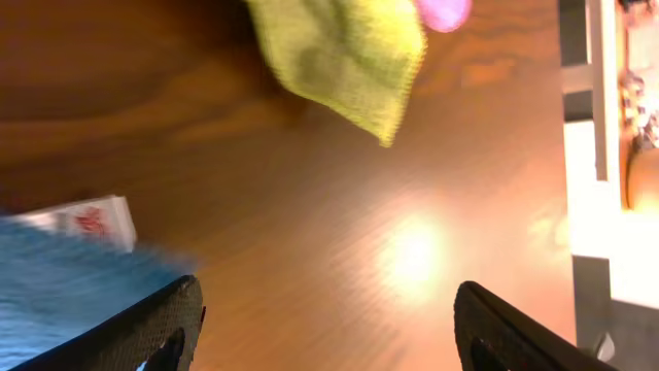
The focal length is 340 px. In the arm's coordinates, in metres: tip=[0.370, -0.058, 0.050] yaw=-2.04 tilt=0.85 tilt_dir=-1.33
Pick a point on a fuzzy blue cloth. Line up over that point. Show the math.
Fuzzy blue cloth: at (72, 281)
Going straight down, the gripper lands at: (230, 274)
Offset right in the image ≈ -0.054 m
Offset up in the image ≈ 0.003 m
Image right, in the arm's axes = (cos(yaw), sin(yaw)) = (cos(-2.04), sin(-2.04)) = (-0.452, -0.892)
Image up, in the arm's axes = (-sin(yaw), cos(yaw)) = (0.892, -0.452)
Move = offset right · image right + offset up · image up = -0.054 · (-0.452, -0.892) + 0.003 · (0.892, -0.452) = (0.027, 0.047) m
Target = tip + move = (0.370, -0.058) + (0.027, 0.047) = (0.397, -0.011) m
Distance to move = √(0.027² + 0.047²) = 0.054 m
Lined up before the move (within 0.02 m)? 0.054 ≥ 0.02, so no
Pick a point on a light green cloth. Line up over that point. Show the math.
Light green cloth: at (344, 45)
Going straight down, the gripper lands at: (230, 274)
Offset right in the image ≈ 0.037 m
Offset up in the image ≈ 0.102 m
Image right, in the arm's axes = (cos(yaw), sin(yaw)) = (cos(-2.04), sin(-2.04)) = (-0.452, -0.892)
Image up, in the arm's axes = (-sin(yaw), cos(yaw)) = (0.892, -0.452)
Move = offset right · image right + offset up · image up = 0.037 · (-0.452, -0.892) + 0.102 · (0.892, -0.452) = (0.074, -0.079) m
Target = tip + move = (0.370, -0.058) + (0.074, -0.079) = (0.444, -0.137) m
Distance to move = √(0.074² + (-0.079)²) = 0.108 m
Lined up before the move (within 0.02 m)? 0.108 ≥ 0.02, so no
